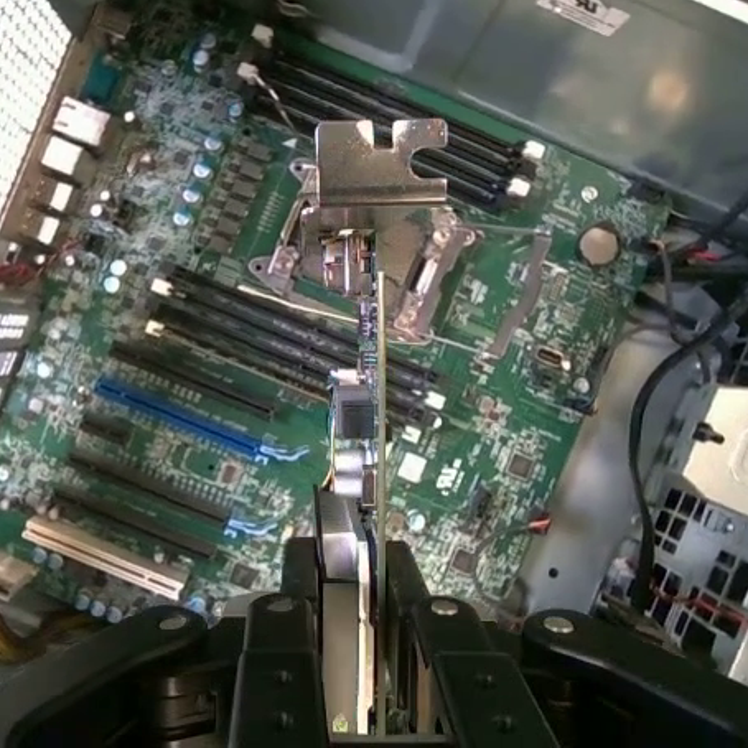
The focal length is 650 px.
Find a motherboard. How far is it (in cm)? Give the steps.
Position in the image: (155, 467)
Edge pixels: (46, 268), (566, 460)
Span in the image = sqrt((566 - 46)^2 + (460 - 268)^2) = 554 px
Physical span ≈ 28.9 cm
Distance from the camera = focal length * physical span / span in the image = 650 * 28.9 / 554 = 33.9 cm
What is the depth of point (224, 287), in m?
0.331
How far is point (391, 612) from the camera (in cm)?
12.2
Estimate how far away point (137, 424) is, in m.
0.338
